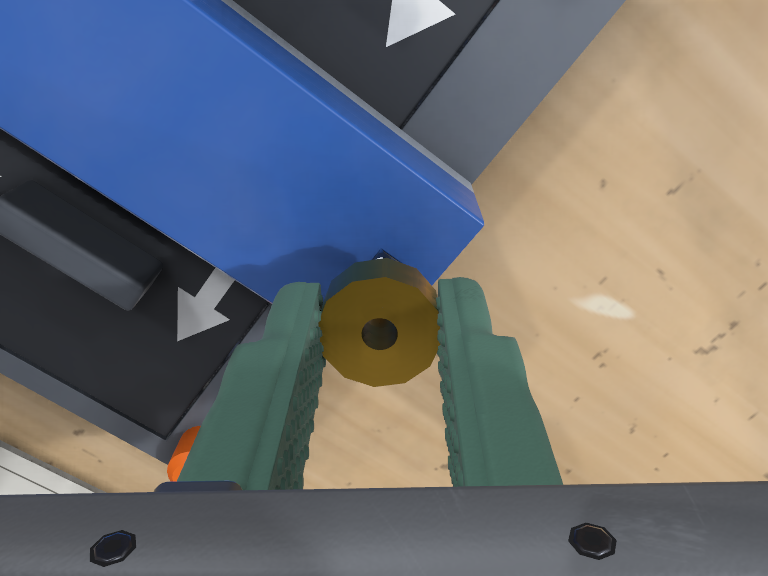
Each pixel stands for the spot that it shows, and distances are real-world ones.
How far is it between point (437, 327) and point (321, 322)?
0.027 m

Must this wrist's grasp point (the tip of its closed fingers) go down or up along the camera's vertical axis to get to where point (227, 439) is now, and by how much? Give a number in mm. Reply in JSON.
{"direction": "down", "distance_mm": 17}

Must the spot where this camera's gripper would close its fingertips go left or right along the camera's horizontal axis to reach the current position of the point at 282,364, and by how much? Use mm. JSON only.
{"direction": "left", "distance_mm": 19}

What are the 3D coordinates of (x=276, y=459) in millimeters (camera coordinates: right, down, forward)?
(-17, 27, 102)

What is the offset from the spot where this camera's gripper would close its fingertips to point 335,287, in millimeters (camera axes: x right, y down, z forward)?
(-11, -7, -9)

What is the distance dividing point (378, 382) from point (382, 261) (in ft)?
0.098

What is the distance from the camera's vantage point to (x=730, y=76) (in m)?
0.221

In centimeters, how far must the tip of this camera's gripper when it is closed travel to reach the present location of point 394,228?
3.1

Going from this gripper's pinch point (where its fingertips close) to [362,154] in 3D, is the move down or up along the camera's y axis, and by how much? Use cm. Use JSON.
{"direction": "up", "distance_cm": 4.2}

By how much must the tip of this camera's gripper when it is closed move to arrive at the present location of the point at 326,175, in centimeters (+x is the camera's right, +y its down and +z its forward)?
(-1.5, -3.7, 1.3)

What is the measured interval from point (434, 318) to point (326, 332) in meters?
0.026

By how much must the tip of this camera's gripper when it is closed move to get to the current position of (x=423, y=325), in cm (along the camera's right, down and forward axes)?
(1.0, 0.2, -1.0)

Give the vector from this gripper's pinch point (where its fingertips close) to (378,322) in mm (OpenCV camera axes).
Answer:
(-1, 2, 5)

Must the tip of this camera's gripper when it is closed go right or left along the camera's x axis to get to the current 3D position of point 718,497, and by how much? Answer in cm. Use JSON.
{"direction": "right", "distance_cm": 3.8}

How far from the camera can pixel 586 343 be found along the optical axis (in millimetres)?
266

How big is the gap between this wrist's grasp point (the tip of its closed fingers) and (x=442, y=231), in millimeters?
34

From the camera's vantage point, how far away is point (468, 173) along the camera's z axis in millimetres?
216

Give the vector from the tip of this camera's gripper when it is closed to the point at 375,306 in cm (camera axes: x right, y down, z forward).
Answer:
(-0.1, -0.3, -1.2)

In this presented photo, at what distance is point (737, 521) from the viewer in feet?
0.227

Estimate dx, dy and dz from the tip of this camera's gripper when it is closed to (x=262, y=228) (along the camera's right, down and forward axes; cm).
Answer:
(-3.3, -2.4, 2.0)
